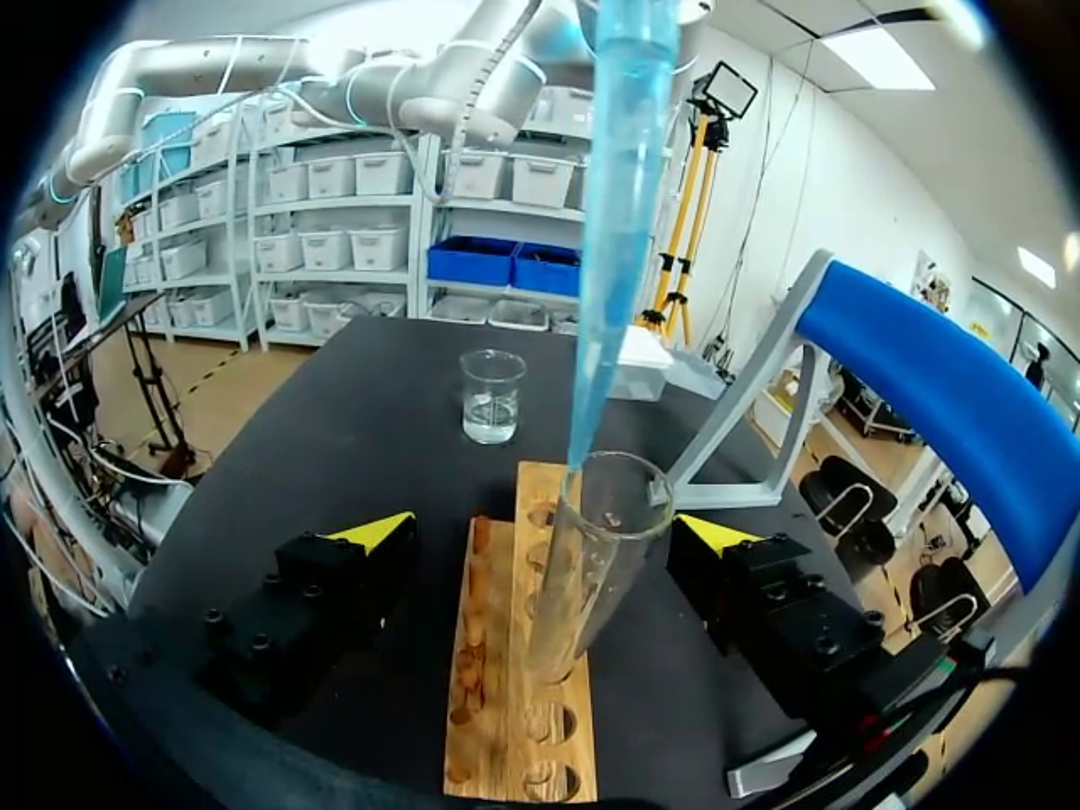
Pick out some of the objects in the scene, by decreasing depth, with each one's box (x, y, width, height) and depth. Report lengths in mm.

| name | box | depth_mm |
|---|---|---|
| white storage bin | [488, 299, 62, 33] | 2042 |
| white storage bin | [430, 295, 63, 31] | 2012 |
| yellow tripod | [638, 115, 89, 231] | 1931 |
| white storage bin | [268, 292, 41, 40] | 1755 |
| white storage bin | [348, 226, 60, 46] | 1609 |
| blue storage bin | [511, 243, 69, 54] | 1594 |
| blue storage bin | [429, 236, 87, 51] | 1571 |
| white storage bin | [300, 231, 49, 41] | 1555 |
| white storage bin | [356, 152, 56, 44] | 1395 |
| white storage bin | [307, 157, 49, 42] | 1382 |
| white storage bin | [511, 155, 64, 54] | 1378 |
| white storage bin | [454, 150, 52, 49] | 1358 |
| white storage bin | [268, 164, 41, 38] | 1337 |
| glass beaker | [461, 349, 65, 97] | 373 |

